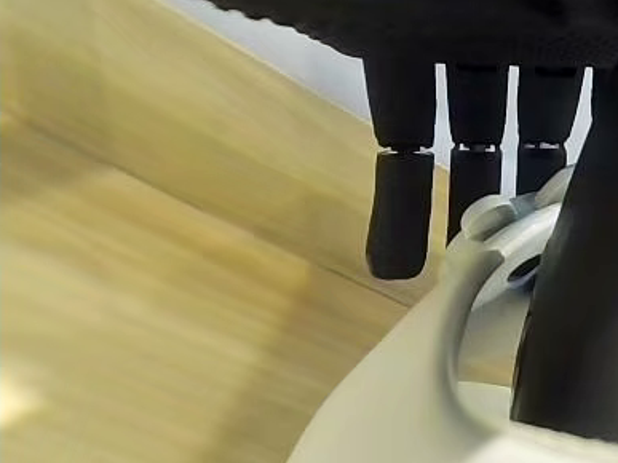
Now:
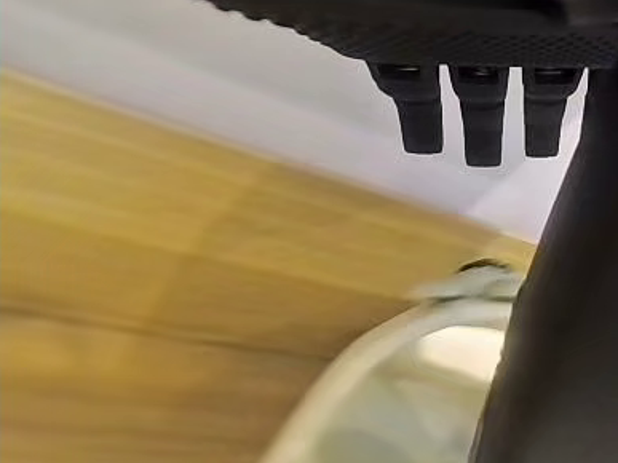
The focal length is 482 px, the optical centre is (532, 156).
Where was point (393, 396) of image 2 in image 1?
hidden
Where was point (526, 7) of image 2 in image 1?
on the gripper
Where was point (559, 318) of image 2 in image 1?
on the gripper
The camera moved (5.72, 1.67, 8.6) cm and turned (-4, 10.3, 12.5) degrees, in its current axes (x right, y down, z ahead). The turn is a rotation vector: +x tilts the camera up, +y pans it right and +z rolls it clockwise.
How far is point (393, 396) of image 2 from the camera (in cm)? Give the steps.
In image 1: hidden, so can't triangulate
Depth by eye ~ 17.8 cm
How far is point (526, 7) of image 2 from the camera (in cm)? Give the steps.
In image 1: it moves with the camera, so can't triangulate
Depth by eye ~ 5.9 cm
